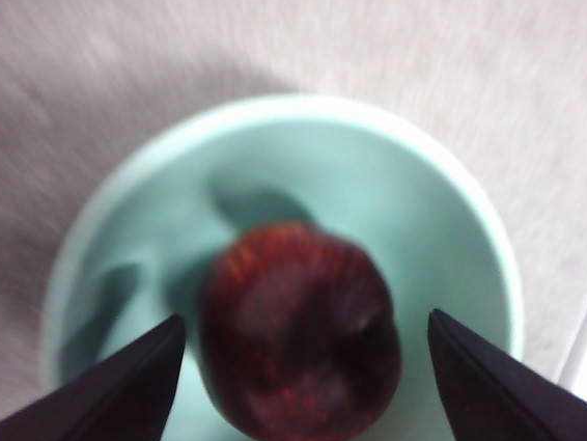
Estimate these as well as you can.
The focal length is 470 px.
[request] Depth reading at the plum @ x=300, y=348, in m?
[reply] I'd estimate 0.104 metres.
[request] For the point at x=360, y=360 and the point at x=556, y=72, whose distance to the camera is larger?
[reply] The farther one is the point at x=556, y=72.
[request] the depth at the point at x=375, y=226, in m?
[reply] It's about 0.165 metres away.
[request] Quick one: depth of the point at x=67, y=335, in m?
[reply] Depth: 0.115 metres.
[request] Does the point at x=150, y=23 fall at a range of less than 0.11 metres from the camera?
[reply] no
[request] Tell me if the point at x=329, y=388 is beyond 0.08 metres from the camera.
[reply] yes
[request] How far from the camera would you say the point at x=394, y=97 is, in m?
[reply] The depth is 0.178 metres.
